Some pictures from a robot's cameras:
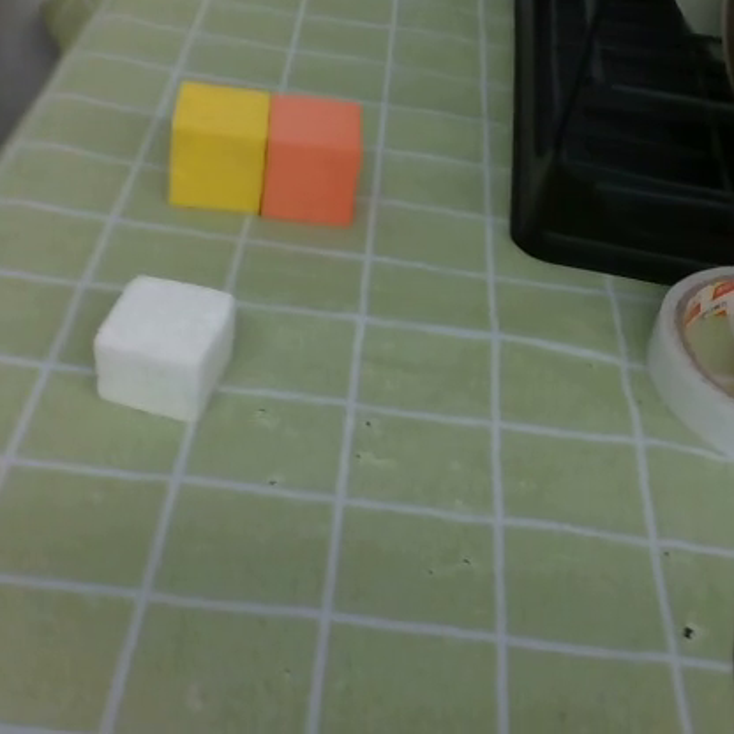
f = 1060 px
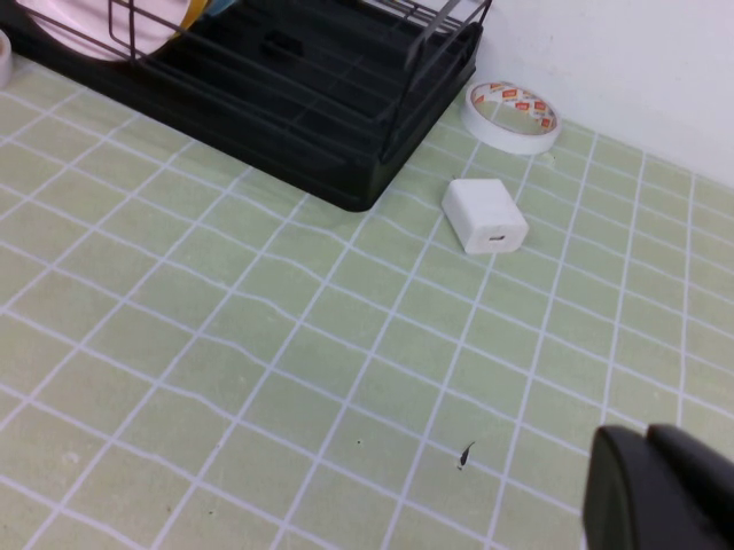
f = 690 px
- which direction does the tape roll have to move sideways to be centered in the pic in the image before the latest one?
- left
